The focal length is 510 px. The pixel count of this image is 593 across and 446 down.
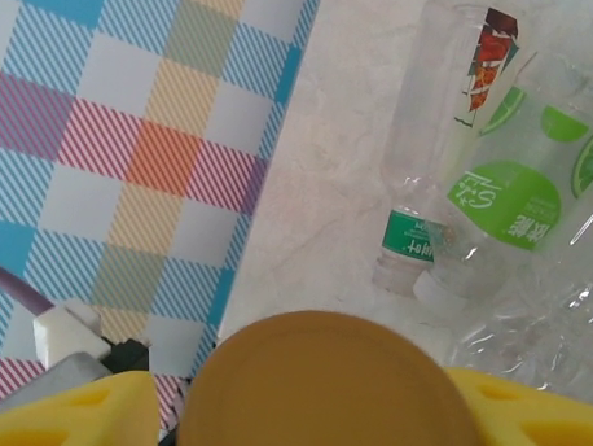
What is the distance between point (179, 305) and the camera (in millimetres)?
737

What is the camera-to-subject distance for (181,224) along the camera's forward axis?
717mm

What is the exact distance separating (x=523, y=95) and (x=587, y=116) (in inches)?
1.34

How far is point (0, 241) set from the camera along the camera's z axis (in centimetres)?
61.6

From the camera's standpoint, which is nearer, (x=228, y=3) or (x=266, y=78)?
(x=228, y=3)

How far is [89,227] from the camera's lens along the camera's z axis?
661 mm

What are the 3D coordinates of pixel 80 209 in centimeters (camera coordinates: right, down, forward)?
(-28.0, -1.8, 65.2)

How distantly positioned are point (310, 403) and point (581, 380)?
0.825ft

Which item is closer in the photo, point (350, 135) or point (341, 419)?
point (341, 419)

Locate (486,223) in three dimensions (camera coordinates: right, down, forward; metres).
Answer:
(0.102, 0.000, 0.276)

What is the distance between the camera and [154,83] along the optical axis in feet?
2.186

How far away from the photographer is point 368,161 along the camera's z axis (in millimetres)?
480

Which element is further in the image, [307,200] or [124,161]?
[124,161]

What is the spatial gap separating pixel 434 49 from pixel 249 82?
0.429 m

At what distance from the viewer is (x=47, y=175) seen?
0.627 meters

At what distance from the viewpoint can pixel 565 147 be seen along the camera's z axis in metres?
0.253

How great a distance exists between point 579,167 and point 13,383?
26.89 inches

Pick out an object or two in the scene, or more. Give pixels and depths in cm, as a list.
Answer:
- crushed bottle (522,201): 26.6 cm
- orange cap (328,409): 7.1 cm
- slim bottle (444,84): 32.4 cm
- plaid wall (69,84): 62.0 cm
